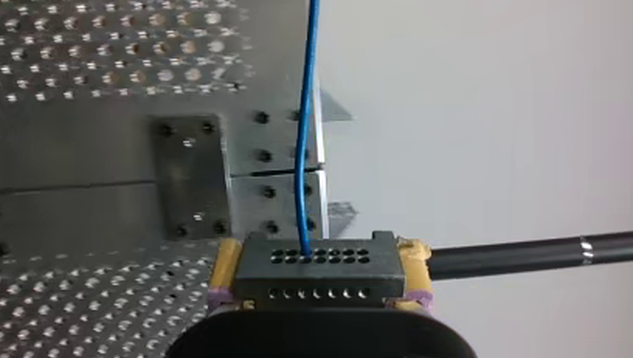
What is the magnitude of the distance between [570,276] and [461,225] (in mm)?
122

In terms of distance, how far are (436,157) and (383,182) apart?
2.09 inches

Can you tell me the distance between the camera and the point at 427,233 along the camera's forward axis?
445 mm

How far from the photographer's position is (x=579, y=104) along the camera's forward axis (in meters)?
0.418

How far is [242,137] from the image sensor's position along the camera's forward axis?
0.369m

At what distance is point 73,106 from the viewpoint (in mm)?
351

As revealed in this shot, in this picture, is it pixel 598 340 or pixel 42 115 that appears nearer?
pixel 42 115

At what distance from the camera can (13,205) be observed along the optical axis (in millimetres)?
360

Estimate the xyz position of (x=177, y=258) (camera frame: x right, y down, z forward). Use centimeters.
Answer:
(-11.4, 6.5, 38.2)

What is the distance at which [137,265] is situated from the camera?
379 mm

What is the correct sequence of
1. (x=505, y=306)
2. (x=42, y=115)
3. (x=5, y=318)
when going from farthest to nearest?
(x=505, y=306), (x=5, y=318), (x=42, y=115)

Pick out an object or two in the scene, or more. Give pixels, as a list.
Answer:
- connector [318, 273]

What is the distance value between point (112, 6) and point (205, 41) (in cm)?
6.9

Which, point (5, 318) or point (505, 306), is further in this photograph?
point (505, 306)

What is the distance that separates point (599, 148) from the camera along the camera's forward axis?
1.417ft

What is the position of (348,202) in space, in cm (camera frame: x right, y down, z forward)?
(2.9, 2.1, 42.8)

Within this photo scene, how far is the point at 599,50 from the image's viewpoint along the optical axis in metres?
0.405

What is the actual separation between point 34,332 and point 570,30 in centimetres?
51.1
